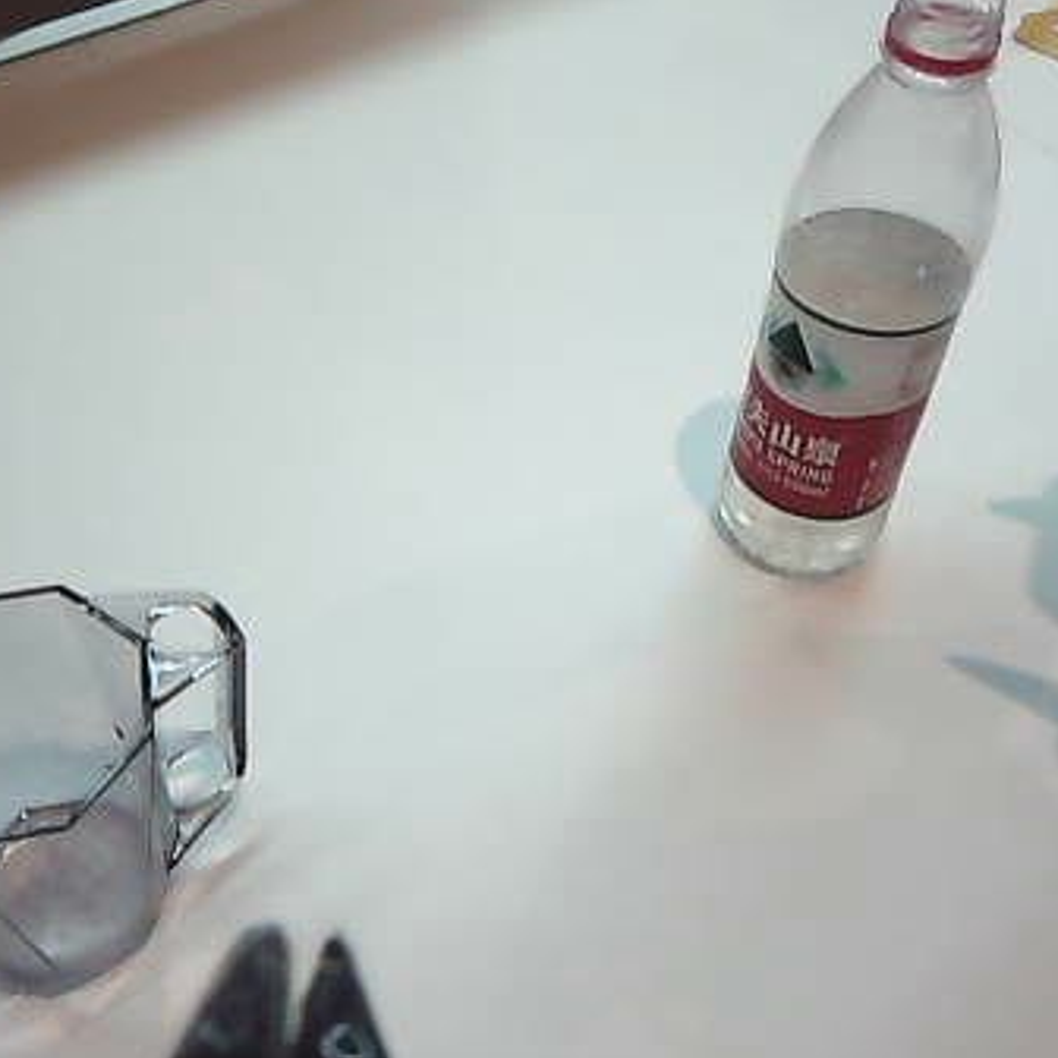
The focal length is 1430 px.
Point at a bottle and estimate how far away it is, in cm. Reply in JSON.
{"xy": [898, 181], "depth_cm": 43.1}
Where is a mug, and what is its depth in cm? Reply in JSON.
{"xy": [45, 754], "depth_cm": 45.6}
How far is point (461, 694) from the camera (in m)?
0.512
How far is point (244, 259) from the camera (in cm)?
67.5
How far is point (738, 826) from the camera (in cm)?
47.8
